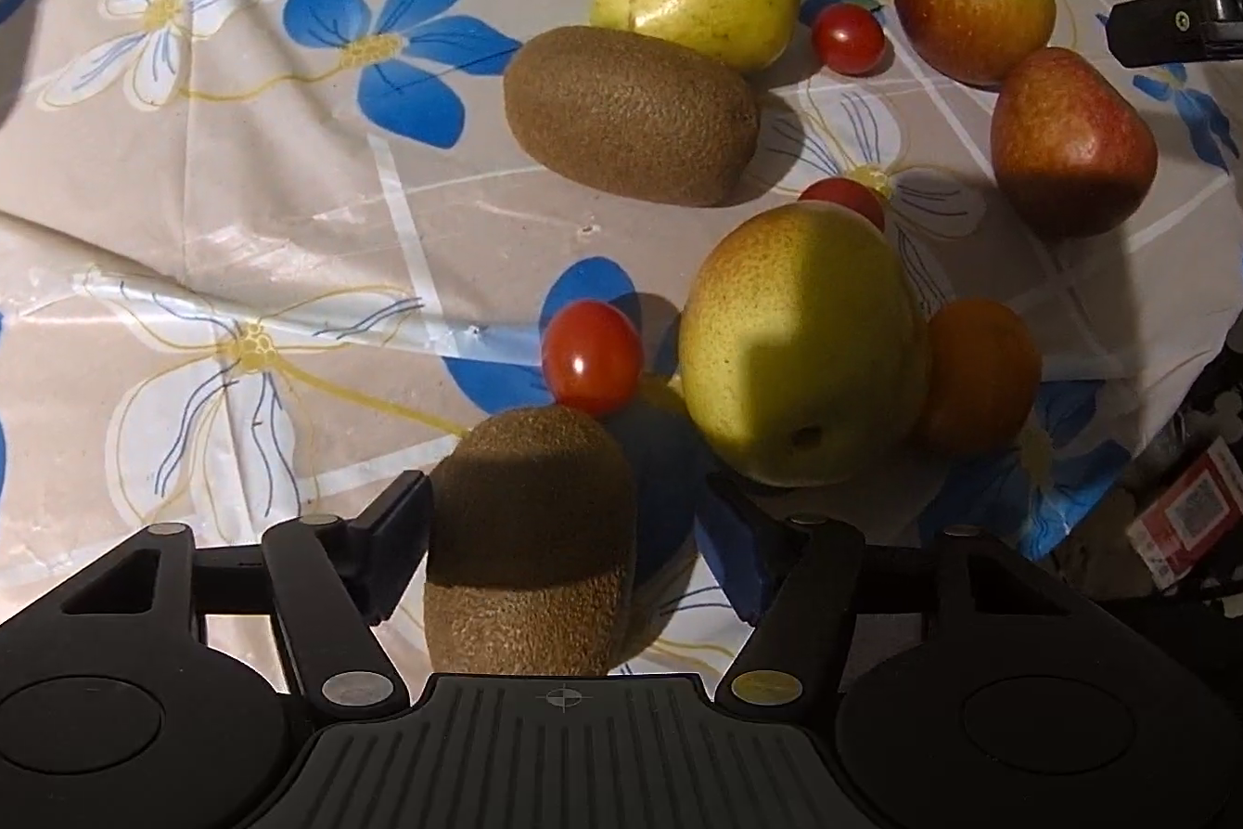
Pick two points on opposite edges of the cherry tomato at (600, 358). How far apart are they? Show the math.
Real size: about 2.4 cm
Edges: (541, 358), (644, 358)
Size in pixels = 644 - 541 = 103 px
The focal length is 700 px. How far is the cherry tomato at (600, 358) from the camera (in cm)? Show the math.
Distance = focal length * real size / size in pixels = 700 * 2.4 / 103 = 16.3 cm
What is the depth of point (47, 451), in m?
0.162
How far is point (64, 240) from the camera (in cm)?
19.0
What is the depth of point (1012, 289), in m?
0.194
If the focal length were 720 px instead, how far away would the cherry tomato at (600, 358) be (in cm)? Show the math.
Distance = focal length * real size / size in pixels = 720 * 2.4 / 103 = 16.8 cm
